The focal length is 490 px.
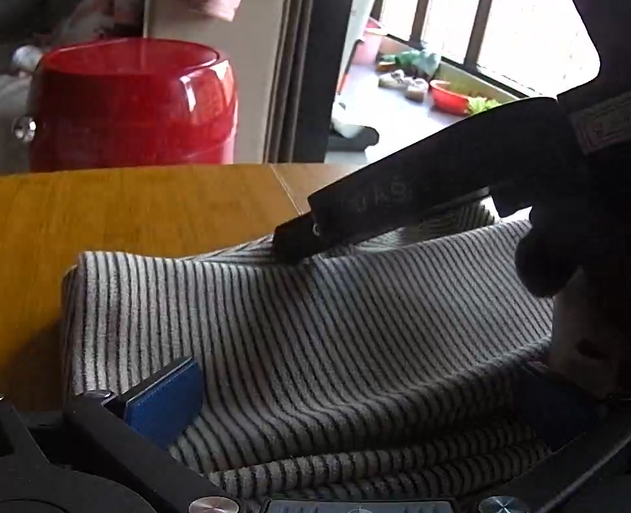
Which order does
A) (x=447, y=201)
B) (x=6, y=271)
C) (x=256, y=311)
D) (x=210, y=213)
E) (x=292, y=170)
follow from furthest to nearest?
(x=292, y=170) > (x=210, y=213) > (x=6, y=271) > (x=256, y=311) > (x=447, y=201)

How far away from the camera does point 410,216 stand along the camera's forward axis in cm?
15.1

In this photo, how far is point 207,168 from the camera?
33.3cm

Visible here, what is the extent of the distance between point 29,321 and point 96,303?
0.06 m

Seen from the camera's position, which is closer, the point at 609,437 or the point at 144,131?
the point at 609,437

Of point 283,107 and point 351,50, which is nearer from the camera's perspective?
point 283,107

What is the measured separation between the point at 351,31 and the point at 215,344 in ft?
5.59

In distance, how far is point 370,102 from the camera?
2523mm

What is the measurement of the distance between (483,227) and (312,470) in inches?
5.89

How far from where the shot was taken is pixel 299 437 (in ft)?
0.46

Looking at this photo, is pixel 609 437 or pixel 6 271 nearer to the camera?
pixel 609 437

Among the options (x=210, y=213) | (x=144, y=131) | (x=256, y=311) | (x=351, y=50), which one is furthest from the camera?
(x=351, y=50)

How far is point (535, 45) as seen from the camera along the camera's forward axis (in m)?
2.40

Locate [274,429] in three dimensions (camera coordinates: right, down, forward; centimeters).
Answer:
(-1.3, 5.2, 14.3)

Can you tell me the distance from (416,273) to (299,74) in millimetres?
964

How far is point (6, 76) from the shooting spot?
0.70 meters

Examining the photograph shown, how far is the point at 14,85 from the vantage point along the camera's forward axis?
674mm

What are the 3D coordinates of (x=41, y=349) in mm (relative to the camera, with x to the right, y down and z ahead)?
(-114, 38, 178)

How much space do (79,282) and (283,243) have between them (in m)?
0.08

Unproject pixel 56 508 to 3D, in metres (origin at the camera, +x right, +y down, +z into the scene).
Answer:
(-0.039, 0.037, 0.058)

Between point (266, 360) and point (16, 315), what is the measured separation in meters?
0.12

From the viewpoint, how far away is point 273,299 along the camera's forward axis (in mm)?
184

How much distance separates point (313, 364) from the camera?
0.548 ft
